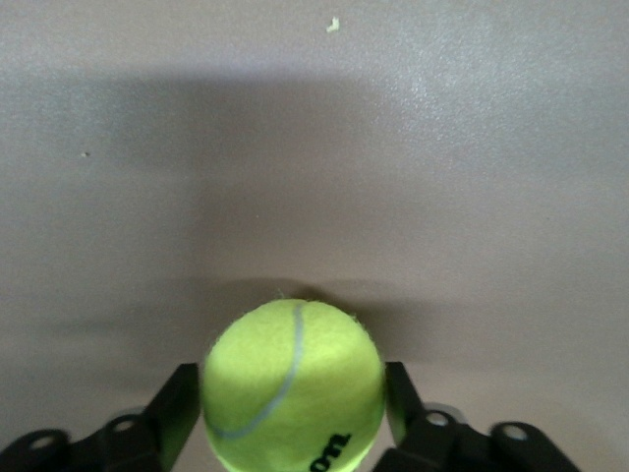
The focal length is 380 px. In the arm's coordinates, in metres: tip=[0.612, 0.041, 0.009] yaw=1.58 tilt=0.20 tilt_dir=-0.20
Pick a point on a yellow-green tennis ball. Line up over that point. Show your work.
Yellow-green tennis ball: at (293, 388)
Spot straight below the gripper: (294, 357)
Gap right in the picture ≈ 0.005 m
Gap up in the picture ≈ 0.025 m (measured parallel to the ground, though from here the point appears below the landing spot)
Picture right, in the arm's axes = (cos(yaw), sin(yaw)) = (cos(1.58), sin(1.58)) = (-0.009, 1.000)
Picture up, in the arm's axes = (-sin(yaw), cos(yaw)) = (-1.000, -0.009)
Move = gap right · picture right + gap up · picture up = 0.005 · (-0.009, 1.000) + 0.025 · (-1.000, -0.009) = (-0.025, 0.005) m
New position = tip + move = (0.612, 0.041) + (-0.025, 0.005) = (0.587, 0.046) m
Distance to move = √((-0.025)² + 0.005²) = 0.025 m
Lined up before moving (within 0.02 m)? 0.025 ≥ 0.02, so no
